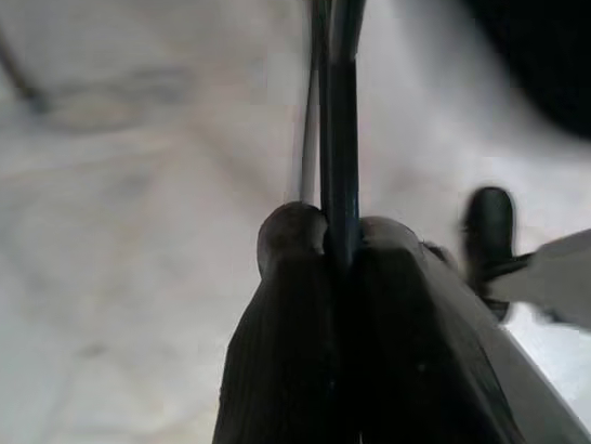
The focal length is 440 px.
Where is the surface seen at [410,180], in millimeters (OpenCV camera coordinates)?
(163, -59, 615)

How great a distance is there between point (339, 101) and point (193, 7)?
72.6 cm

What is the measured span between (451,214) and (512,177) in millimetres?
101

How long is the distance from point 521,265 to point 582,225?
0.203m

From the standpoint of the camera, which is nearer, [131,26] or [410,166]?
[410,166]

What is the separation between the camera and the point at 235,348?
6.5cm

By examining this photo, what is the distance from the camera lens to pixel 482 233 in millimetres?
601

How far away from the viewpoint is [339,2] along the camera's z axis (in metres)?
0.073

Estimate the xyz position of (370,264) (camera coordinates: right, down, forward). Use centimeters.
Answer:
(1.2, 0.7, 7.2)

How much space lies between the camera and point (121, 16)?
73.4cm

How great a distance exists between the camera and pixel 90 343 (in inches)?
26.50

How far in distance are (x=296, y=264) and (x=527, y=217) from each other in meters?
0.639

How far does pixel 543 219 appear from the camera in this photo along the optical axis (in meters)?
0.617

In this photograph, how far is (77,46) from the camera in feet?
2.388

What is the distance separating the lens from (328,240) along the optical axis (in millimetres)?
81

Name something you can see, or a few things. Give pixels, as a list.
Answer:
- thin dark hanger (337, 112)
